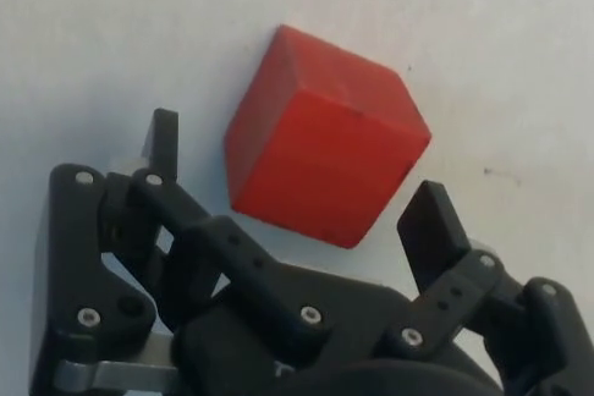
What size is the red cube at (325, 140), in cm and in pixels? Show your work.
True span ≈ 6.7 cm
Opposite edges: (288, 229), (361, 57)
Apparent span = √((361 − 288)² + (229 − 57)²) = 187 px
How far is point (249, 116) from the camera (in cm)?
25.9
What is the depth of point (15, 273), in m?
0.327
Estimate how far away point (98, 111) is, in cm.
28.0
